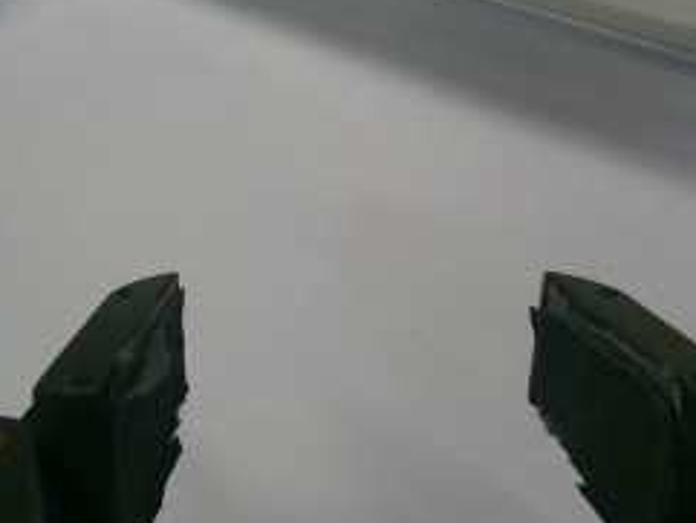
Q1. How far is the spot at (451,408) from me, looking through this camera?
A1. 20 cm

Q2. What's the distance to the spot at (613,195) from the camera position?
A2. 21 cm

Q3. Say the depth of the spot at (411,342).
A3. 21 cm

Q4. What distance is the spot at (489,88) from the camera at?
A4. 24 cm

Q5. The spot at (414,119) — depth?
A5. 25 cm

